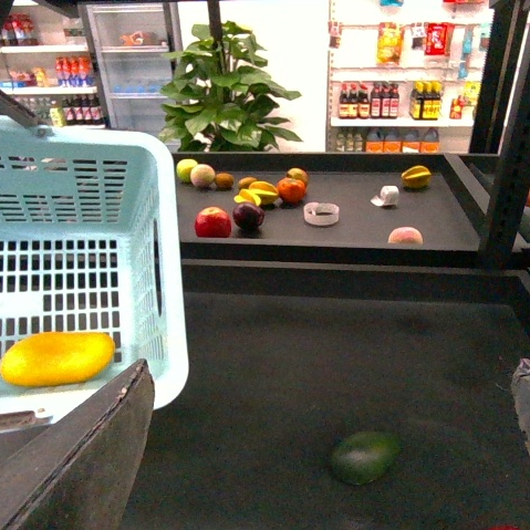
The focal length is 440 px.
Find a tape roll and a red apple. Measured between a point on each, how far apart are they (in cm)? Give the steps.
Tape roll: pixel (322, 215), depth: about 125.0 cm
Red apple: pixel (214, 224), depth: about 113.7 cm
Gap in the image plane: about 29.1 cm
Depth gap = 125.0 - 113.7 = 11.3 cm
Total distance = sqrt(gap in the image plane^2 + depth gap^2) = sqrt(29.1^2 + 11.3^2) = 31.2 cm
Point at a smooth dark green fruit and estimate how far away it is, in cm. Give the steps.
Position in the image: (364, 456)
Edge pixels: (331, 458), (395, 458)
Apparent size = 395 - 331 = 64 px
Physical size: about 7.9 cm
Distance from the camera = focal length * physical size / apparent size = 440 * 7.9 / 64 = 54.3 cm
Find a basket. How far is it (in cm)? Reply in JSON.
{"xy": [69, 210], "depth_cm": 51.5}
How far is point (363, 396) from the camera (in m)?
0.67
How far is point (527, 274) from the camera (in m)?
0.86
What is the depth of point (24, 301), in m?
0.53
